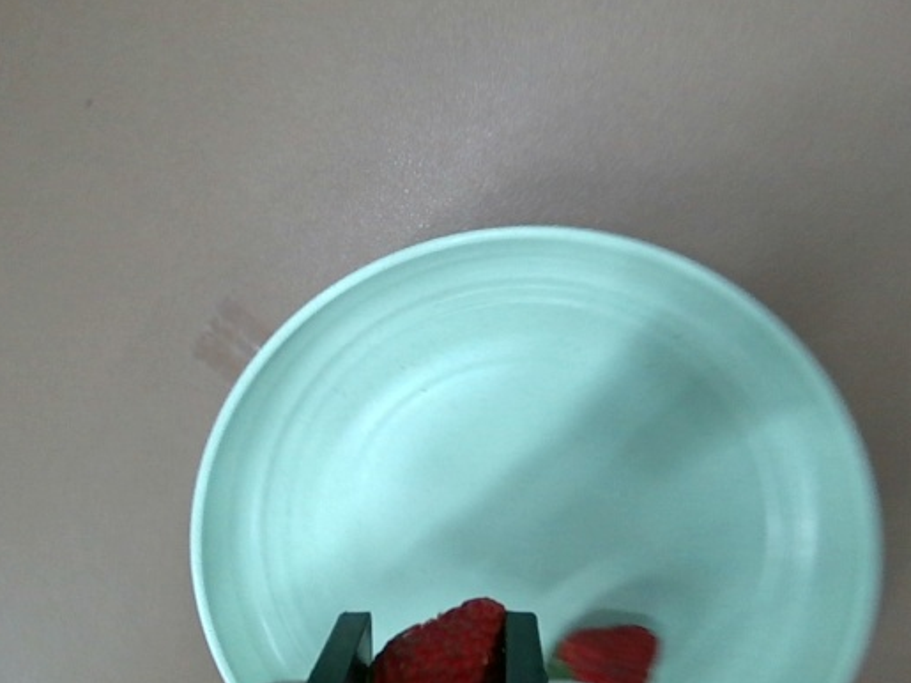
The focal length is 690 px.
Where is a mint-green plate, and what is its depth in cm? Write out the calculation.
Pixel: (545, 420)
Endpoints: (211, 437), (878, 524)
Size in the image = sqrt((878 - 211)**2 + (524 - 437)**2) = 673 px
Actual size ~ 18.6 cm
Depth = focal length * actual size / size in the image = 690 * 18.6 / 673 = 19.1 cm
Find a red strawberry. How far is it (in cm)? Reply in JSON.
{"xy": [611, 659], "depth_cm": 20.6}
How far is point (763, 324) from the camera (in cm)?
18.1
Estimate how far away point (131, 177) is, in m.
0.208
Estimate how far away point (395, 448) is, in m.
0.215
